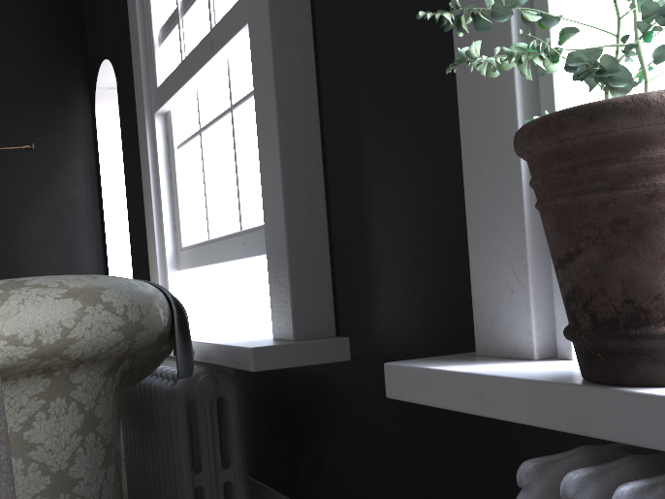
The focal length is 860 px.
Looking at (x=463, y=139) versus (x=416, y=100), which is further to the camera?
(x=416, y=100)

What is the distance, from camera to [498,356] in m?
1.53

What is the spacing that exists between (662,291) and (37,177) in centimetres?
551

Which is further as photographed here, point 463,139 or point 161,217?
point 161,217

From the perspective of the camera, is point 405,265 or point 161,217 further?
point 161,217

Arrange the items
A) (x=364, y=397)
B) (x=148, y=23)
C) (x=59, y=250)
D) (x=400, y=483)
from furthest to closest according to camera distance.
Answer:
1. (x=59, y=250)
2. (x=148, y=23)
3. (x=364, y=397)
4. (x=400, y=483)

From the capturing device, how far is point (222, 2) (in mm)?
3042

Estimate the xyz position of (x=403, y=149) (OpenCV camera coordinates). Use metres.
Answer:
(0.17, -0.24, 2.10)

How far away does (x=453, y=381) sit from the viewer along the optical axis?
4.53ft

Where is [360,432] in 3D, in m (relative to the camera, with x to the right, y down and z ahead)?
(0.08, 0.52, 2.40)

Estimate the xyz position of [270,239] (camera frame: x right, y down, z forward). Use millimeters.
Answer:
(-184, -28, 2577)

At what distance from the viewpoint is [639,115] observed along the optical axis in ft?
3.20

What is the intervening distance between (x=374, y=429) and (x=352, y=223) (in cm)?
57

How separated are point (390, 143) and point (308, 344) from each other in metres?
0.61

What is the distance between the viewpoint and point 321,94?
8.28 ft

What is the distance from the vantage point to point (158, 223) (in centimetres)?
400

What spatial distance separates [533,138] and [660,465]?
1.44ft

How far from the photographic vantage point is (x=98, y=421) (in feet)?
7.18

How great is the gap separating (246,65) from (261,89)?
0.47 m

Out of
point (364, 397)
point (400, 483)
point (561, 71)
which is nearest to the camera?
point (561, 71)

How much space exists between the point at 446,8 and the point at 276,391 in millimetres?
1578

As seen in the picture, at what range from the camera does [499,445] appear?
70.2 inches

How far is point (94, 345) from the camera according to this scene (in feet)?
6.35
